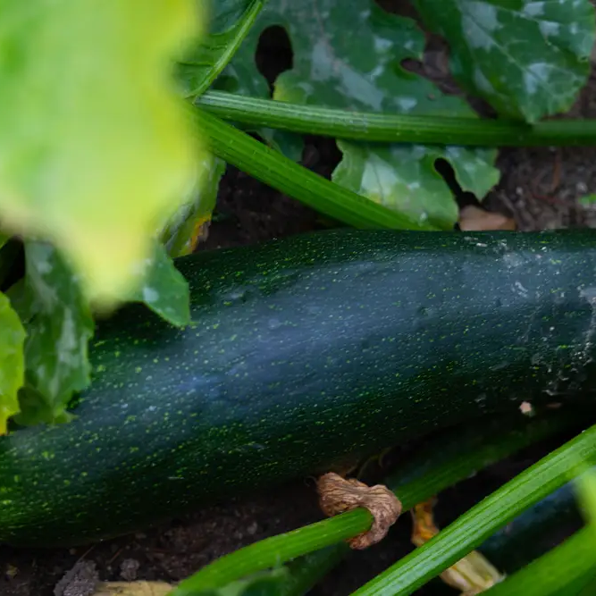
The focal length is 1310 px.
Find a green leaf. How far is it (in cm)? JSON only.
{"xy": [52, 336], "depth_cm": 44.9}
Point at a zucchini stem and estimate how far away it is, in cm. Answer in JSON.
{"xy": [473, 127], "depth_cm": 59.0}
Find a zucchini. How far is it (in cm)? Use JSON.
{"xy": [326, 369], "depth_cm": 48.8}
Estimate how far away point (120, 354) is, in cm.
47.5
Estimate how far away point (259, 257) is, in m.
0.504
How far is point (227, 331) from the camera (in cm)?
48.0
